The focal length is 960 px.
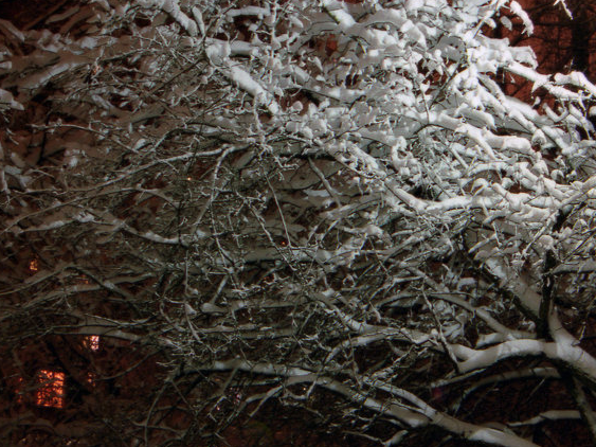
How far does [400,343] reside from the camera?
9552 mm

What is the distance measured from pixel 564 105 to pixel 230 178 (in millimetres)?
3365

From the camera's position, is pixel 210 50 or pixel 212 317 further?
pixel 212 317

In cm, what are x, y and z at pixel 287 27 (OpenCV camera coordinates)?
(-8, -164, 813)

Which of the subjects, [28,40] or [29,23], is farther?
[29,23]

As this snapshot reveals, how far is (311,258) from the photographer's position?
7.48 metres

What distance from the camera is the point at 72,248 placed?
10.9m

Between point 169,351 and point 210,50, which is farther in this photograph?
point 169,351

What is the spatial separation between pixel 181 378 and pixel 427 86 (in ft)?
11.5

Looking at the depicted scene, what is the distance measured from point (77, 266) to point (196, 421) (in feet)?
6.15

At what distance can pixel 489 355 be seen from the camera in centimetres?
779

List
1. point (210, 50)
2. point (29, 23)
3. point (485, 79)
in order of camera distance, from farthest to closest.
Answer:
1. point (29, 23)
2. point (485, 79)
3. point (210, 50)

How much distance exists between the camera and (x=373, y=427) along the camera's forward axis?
36.6ft

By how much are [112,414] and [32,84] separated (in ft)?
14.4

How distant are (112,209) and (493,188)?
414cm

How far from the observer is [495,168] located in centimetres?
780

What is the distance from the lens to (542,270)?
7.87 metres

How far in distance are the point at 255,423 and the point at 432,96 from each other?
492 centimetres

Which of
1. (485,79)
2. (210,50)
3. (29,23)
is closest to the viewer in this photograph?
(210,50)

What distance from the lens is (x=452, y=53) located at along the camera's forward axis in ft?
25.6

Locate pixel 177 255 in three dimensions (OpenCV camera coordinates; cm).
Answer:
(-109, 30, 898)

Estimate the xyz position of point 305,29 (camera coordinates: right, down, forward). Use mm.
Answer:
(64, -1524, 7619)

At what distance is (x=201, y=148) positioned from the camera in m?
7.95
